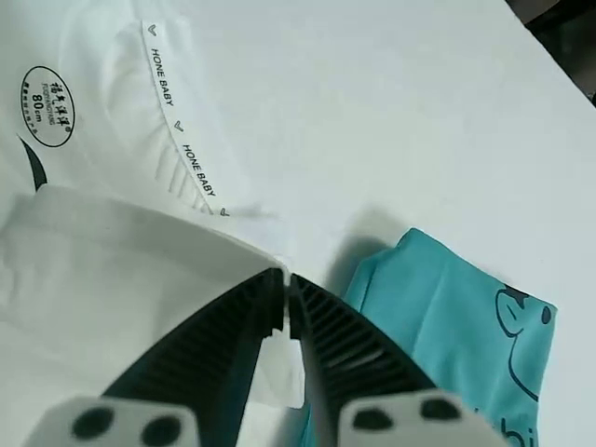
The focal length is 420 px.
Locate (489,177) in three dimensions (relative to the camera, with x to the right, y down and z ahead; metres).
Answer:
(0.129, -0.033, 0.300)

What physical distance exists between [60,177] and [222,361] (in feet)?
0.47

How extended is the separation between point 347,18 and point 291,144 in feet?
0.32

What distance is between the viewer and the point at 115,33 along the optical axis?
20.2 cm

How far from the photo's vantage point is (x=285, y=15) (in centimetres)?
24.8

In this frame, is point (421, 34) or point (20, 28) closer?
point (20, 28)

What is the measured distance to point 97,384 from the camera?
0.15 metres

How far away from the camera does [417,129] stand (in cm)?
27.8

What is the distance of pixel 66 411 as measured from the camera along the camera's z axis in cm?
6.4

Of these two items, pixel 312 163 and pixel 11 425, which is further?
pixel 312 163

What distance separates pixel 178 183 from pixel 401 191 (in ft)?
0.45

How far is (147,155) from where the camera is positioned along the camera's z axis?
0.20 meters

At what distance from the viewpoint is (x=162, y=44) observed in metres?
0.21

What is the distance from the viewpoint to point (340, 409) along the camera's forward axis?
7.0 centimetres

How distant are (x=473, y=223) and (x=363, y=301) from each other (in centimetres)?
11.7

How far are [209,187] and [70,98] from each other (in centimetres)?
7.3

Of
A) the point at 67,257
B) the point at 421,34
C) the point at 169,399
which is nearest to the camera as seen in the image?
the point at 169,399

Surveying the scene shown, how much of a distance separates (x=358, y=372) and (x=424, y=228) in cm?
20.1

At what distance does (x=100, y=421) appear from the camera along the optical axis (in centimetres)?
6.3

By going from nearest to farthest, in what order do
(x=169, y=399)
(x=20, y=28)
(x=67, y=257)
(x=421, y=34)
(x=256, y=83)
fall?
1. (x=169, y=399)
2. (x=67, y=257)
3. (x=20, y=28)
4. (x=256, y=83)
5. (x=421, y=34)

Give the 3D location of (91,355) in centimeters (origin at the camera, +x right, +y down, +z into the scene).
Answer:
(-7.6, 4.6, 14.8)

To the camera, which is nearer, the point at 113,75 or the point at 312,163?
the point at 113,75

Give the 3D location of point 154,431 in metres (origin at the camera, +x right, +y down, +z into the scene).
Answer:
(-0.023, 0.031, 0.062)
